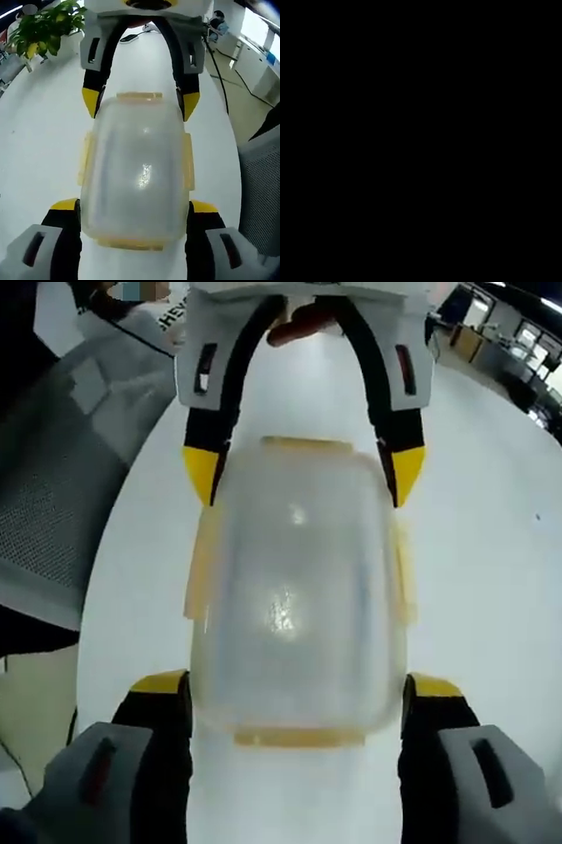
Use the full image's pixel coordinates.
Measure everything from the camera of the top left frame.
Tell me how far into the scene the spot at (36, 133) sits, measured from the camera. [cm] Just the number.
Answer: 22.6
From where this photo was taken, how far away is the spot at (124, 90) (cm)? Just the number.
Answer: 26.6
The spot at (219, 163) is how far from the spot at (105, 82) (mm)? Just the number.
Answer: 221
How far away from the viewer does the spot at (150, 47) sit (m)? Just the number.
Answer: 0.384
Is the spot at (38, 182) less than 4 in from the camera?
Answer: Nope
